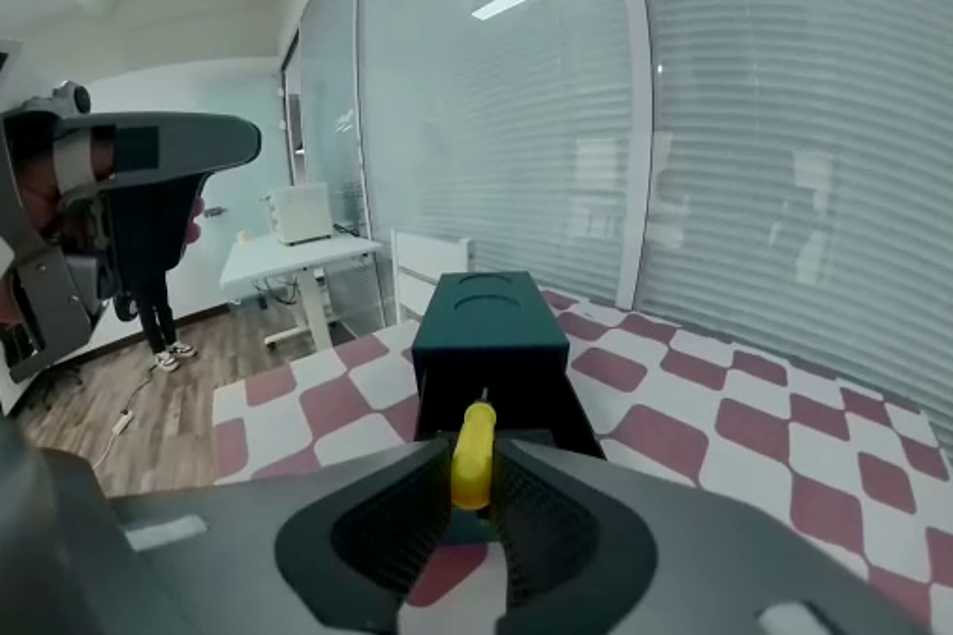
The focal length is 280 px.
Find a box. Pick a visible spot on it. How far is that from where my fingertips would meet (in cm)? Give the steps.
Where the fingertips would meet: pixel (461, 437), depth: about 10.7 cm
Box: pixel (487, 325), depth: about 29.1 cm
Forward = object depth - fingertip depth = 29.1 - 10.7 = 18.4 cm
Right of the fingertips: about 1.6 cm
Down from the fingertips: about -3.1 cm
Total distance = sqrt(forward^2 + right^2 + down^2) = sqrt(18.4^2 + 1.6^2 + (-3.1)^2) = 18.7 cm
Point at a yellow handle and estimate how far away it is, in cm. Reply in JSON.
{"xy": [474, 453], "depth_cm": 10.3}
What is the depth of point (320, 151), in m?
1.454
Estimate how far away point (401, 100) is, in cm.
77.4
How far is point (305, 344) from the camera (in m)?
1.745
